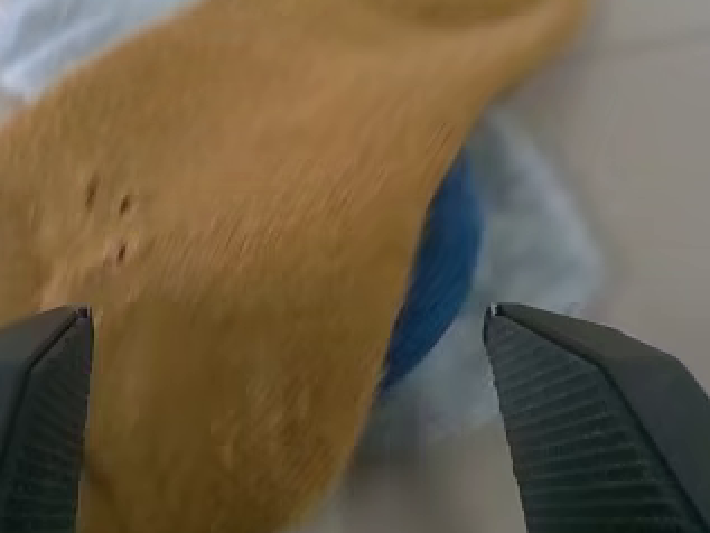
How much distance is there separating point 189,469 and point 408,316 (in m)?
0.040

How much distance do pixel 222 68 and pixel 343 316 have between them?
69 mm

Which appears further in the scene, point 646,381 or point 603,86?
point 603,86

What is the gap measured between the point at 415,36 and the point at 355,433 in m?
0.090

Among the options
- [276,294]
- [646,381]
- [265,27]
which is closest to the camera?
[646,381]

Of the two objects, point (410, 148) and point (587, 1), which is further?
point (587, 1)

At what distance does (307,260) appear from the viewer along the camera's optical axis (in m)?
0.136

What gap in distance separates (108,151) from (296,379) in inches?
2.45

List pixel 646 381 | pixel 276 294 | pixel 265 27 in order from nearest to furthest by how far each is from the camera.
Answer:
pixel 646 381
pixel 276 294
pixel 265 27

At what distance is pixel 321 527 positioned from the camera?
134 mm

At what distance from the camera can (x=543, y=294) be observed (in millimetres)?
147

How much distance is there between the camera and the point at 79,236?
149mm

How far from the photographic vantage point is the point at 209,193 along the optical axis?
14.8 centimetres

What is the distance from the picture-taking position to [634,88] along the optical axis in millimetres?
190

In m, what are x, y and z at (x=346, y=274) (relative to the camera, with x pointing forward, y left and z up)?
(0.135, 0.002, -0.001)

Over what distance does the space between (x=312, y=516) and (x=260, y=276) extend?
0.037 metres

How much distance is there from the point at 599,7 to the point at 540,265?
85mm

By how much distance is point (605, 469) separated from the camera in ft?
0.259

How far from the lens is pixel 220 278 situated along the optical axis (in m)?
0.135

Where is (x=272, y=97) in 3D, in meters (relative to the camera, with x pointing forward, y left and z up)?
(0.169, 0.016, 0.032)

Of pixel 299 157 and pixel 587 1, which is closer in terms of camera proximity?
pixel 299 157

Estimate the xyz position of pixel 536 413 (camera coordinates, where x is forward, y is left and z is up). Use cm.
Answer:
(9.7, -1.9, -1.5)

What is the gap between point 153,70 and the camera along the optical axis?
0.175 meters
